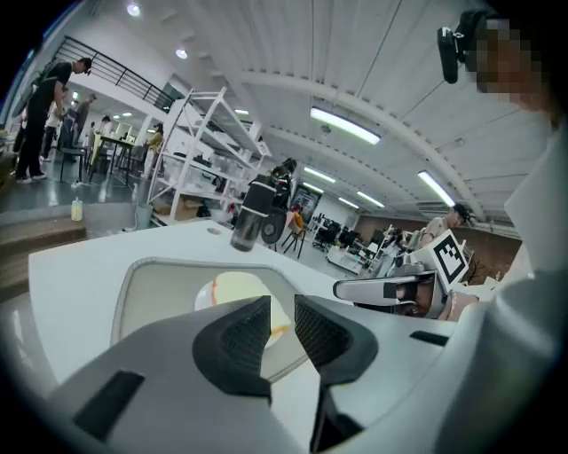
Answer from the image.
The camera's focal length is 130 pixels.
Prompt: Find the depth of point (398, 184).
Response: Depth: 3063mm.

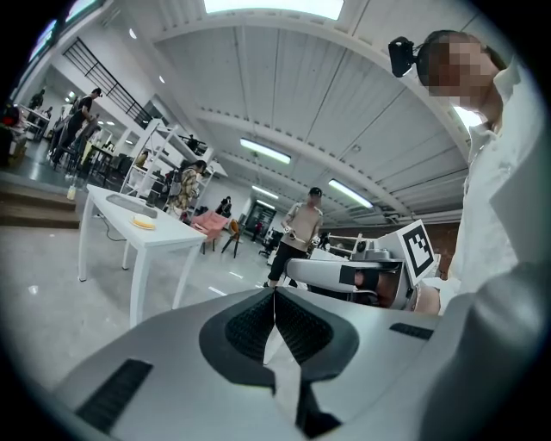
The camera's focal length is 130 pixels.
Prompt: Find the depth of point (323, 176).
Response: Depth: 3207mm.

